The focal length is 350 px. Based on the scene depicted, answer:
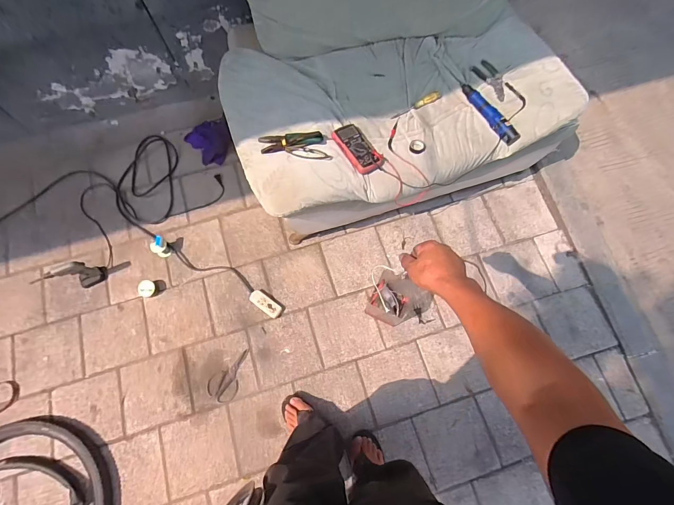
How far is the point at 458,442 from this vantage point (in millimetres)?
1244

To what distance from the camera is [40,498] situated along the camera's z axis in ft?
3.89

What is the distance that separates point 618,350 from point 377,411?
0.92 meters

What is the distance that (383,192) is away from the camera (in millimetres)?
1152

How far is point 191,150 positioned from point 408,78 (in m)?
0.94

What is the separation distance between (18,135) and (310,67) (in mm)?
1261

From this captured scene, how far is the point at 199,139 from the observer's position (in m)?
1.50

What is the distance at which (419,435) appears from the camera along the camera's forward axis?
1267mm

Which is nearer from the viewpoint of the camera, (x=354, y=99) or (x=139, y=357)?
(x=354, y=99)

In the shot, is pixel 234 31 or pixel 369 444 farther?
pixel 234 31

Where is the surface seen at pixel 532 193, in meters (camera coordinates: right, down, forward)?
(0.807, -0.243, 1.449)

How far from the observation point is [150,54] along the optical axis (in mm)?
1366

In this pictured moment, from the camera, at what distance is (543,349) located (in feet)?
1.29

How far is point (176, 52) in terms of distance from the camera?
54.59 inches

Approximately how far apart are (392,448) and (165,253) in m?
1.15

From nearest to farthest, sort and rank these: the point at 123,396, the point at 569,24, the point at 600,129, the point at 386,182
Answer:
the point at 386,182 < the point at 123,396 < the point at 600,129 < the point at 569,24

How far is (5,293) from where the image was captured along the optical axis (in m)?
1.39

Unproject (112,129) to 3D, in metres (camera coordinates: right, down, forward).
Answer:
(-0.979, -0.537, 1.526)

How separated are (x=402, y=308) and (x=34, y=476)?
1.42 m

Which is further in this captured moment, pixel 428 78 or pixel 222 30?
pixel 222 30

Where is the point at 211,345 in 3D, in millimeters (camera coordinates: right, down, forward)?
(-484, 357, 1350)

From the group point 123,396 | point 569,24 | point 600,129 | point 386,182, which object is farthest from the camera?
point 569,24

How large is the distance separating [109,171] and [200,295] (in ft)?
2.31
